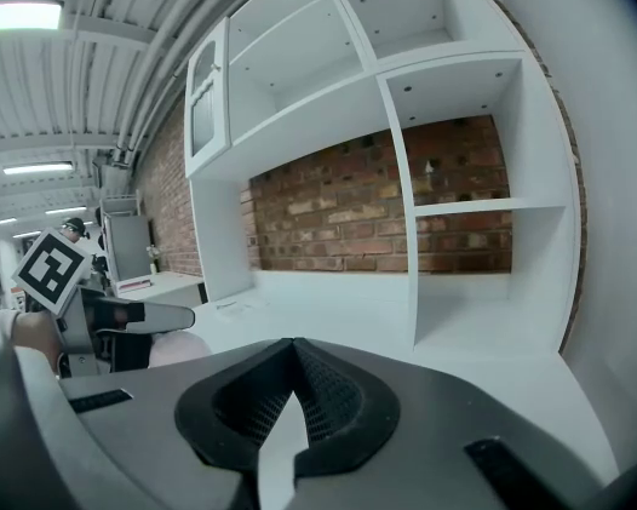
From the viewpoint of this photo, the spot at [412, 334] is 11.8 in away.
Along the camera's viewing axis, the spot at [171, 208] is 55.0 in out.
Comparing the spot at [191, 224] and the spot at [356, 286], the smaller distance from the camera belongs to the spot at [356, 286].
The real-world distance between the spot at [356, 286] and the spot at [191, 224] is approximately 51.8 in.
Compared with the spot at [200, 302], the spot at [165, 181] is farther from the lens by 11.6 in.
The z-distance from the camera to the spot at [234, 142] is 16.8 in.
